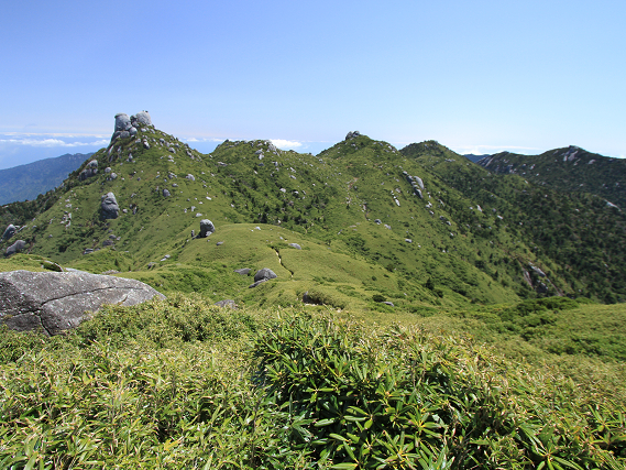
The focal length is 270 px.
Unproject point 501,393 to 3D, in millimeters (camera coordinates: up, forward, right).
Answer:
(-2838, 4751, 3340)

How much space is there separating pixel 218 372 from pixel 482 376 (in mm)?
5472

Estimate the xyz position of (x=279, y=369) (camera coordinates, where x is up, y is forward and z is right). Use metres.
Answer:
(-3.10, 6.22, -0.75)

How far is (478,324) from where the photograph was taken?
68.7ft

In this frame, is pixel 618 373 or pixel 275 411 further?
pixel 618 373

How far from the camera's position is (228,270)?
145ft

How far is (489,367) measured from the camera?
6051 millimetres

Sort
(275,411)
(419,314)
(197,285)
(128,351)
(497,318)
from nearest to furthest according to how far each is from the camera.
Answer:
(275,411) → (128,351) → (497,318) → (419,314) → (197,285)

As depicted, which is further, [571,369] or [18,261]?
[18,261]

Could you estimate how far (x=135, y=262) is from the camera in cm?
6456

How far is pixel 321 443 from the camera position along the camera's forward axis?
4642mm

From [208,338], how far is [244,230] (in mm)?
48449

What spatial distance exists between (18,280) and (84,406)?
18.4 metres

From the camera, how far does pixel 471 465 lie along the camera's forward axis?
4377 millimetres

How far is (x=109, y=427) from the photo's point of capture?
4.44m

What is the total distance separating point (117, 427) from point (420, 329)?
25.0ft

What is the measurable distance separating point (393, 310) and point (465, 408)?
23759 mm

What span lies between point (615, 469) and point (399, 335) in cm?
387

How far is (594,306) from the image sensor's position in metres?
22.0

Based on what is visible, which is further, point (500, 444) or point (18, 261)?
point (18, 261)

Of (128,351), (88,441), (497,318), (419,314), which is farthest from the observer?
(419,314)

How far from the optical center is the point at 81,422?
4404 mm

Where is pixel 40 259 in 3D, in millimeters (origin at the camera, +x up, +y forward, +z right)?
(-3048, 32809, -32293)
